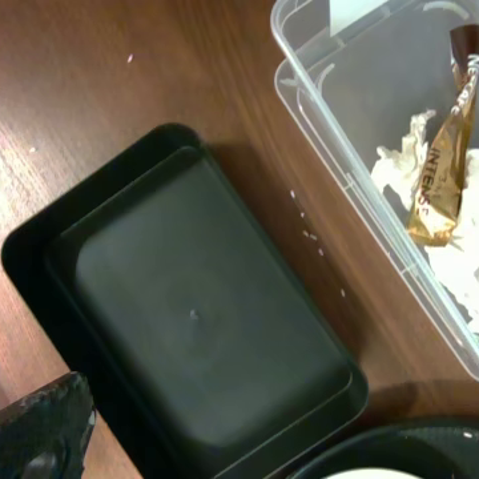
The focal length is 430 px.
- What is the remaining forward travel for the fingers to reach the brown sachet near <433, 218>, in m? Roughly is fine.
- Around 0.24m to go.
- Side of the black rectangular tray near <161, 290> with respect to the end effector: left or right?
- Pretty sure it's left.
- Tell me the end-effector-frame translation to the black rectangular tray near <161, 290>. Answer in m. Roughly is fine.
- Move 0.12m left, 0.13m down and 0.24m forward.
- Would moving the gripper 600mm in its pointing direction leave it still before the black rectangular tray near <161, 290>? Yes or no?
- No.
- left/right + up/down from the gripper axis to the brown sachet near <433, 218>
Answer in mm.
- The gripper should go 98mm right and 59mm down.
